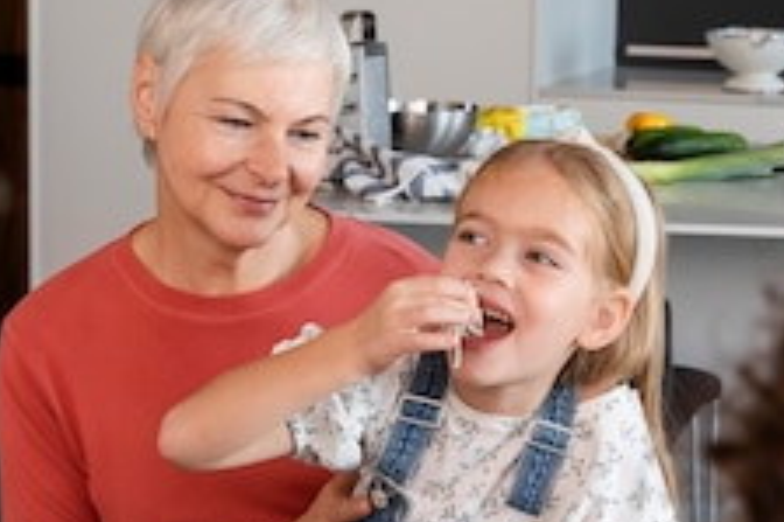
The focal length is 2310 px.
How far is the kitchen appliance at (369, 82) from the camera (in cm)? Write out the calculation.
Opposite edges: (365, 10), (368, 154)
Real size ≈ 23.9 cm
Apparent size = √((368 - 365)² + (154 - 10)²) = 144 px
Distance from the camera = focal length × real size / apparent size = 2310 × 23.9 / 144 = 383.4 cm
